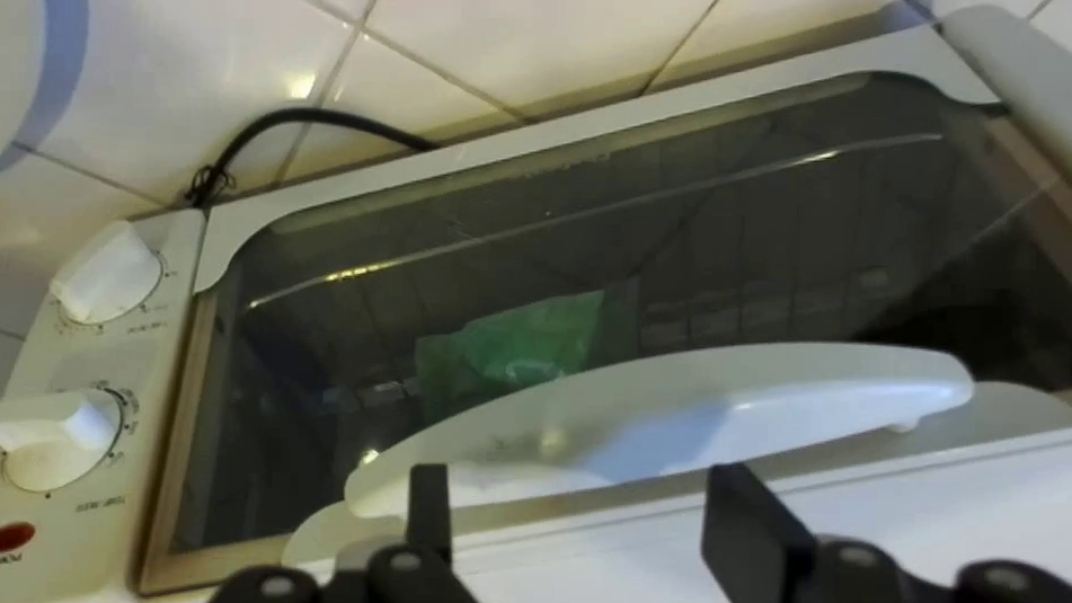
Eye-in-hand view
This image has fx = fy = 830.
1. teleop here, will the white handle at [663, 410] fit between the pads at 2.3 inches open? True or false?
true
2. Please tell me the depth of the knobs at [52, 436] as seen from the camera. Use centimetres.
24.9 centimetres
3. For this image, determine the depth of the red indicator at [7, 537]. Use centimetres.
24.4 centimetres
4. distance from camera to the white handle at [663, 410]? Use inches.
7.1 inches
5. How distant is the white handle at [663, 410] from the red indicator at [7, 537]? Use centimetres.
19.1 centimetres
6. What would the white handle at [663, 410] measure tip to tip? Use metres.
0.143 metres
